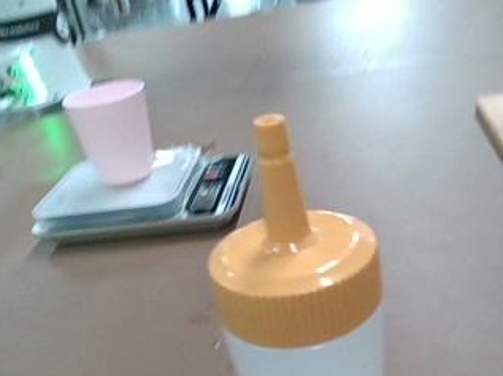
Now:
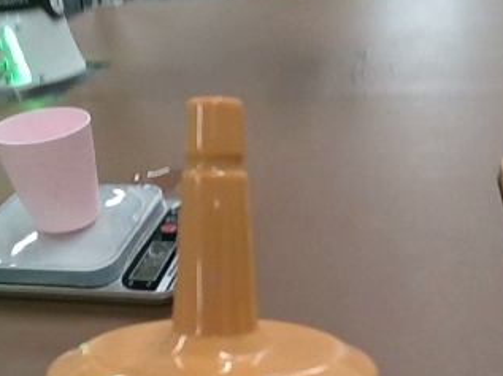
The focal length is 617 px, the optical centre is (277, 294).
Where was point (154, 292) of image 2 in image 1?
[214, 215]
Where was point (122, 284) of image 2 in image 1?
[186, 214]
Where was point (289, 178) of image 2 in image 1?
[299, 137]
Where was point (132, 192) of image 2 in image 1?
[177, 151]
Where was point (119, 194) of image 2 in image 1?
[163, 155]
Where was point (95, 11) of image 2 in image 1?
[82, 46]
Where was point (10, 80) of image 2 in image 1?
[26, 101]
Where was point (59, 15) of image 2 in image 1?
[65, 40]
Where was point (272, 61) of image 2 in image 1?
[258, 61]
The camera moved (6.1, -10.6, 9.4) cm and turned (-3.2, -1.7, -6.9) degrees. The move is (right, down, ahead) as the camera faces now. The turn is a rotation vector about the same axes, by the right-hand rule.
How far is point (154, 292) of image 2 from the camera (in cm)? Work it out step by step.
Same point in image 1: (214, 215)
Lens distortion: small
Without the rotation = (214, 215) rotated by (3.2, 1.7, 6.9) degrees = (244, 174)
Disparity in y = 174 − 292 = -118 px
Pixels from centre = 174 − 294 = -120 px
Depth = (focal length × move down − pixels from centre × move ahead) ÷ disparity = (617 × (-10.6) − (-120) × 9.4) ÷ (-118) = (-6540.2 − (-1128)) ÷ (-118) = -5412.2 ÷ (-118) = 45.9 cm
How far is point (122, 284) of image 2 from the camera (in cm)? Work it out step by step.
Same point in image 1: (186, 214)
Lens distortion: small
Without the rotation = (186, 214) rotated by (3.2, 1.7, 6.9) degrees = (216, 170)
Disparity in y = 170 − 284 = -114 px
Pixels from centre = 170 − 294 = -124 px
Depth = (focal length × move down − pixels from centre × move ahead) ÷ disparity = (617 × (-10.6) − (-124) × 9.4) ÷ (-114) = (-6540.2 − (-1165.6)) ÷ (-114) = -5374.6 ÷ (-114) = 47.1 cm
